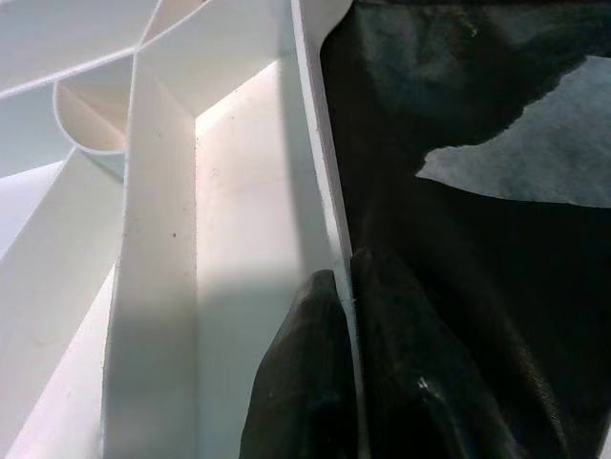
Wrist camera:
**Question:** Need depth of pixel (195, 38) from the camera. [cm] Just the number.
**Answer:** 13.9

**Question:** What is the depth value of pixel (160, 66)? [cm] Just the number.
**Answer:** 14.5

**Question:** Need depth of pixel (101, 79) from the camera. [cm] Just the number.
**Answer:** 15.5

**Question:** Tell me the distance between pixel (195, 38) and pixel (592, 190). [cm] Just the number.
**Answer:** 13.3

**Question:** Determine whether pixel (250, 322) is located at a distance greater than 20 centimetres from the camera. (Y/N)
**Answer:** N.

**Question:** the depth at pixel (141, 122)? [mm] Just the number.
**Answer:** 140

